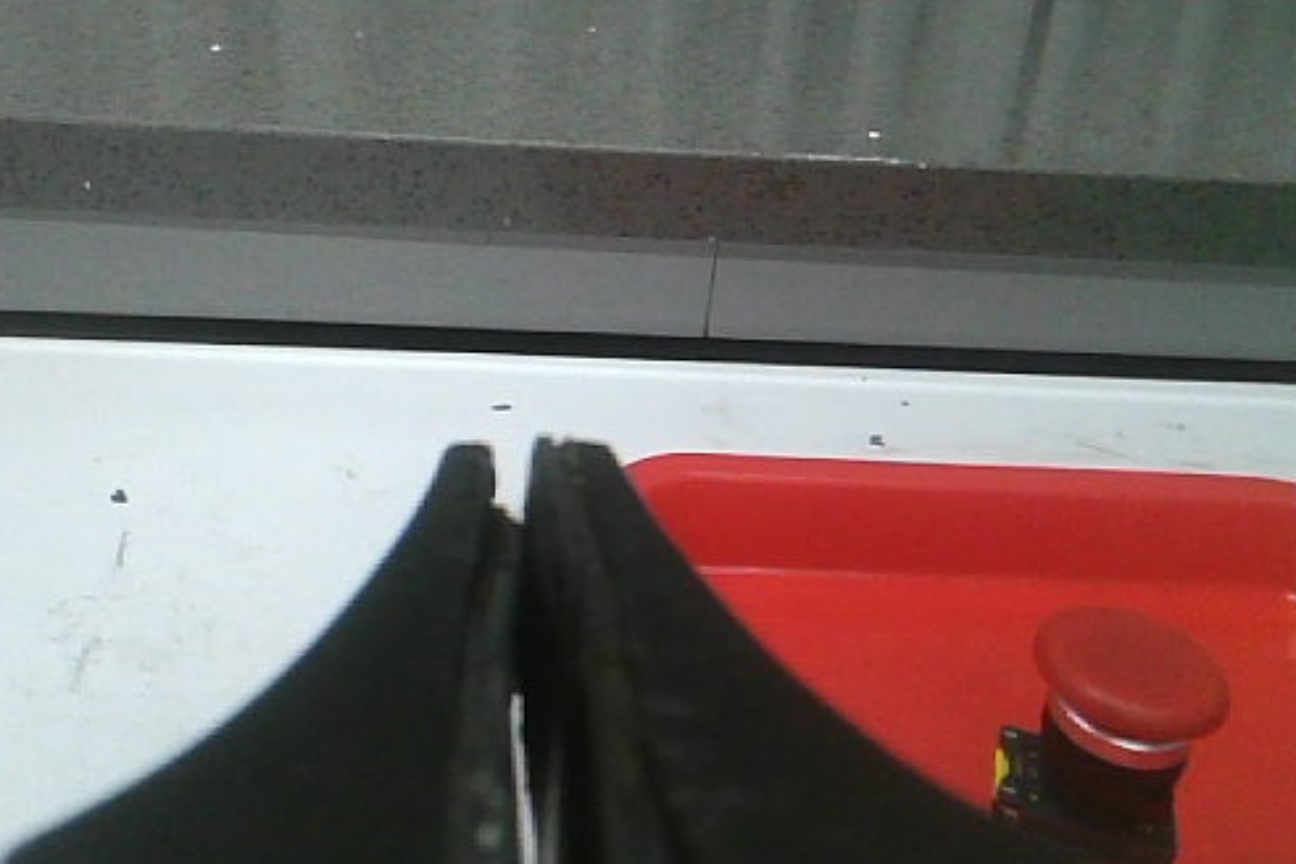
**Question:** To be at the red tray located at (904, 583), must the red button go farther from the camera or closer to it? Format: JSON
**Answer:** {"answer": "farther"}

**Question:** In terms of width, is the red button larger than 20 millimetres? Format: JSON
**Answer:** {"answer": true}

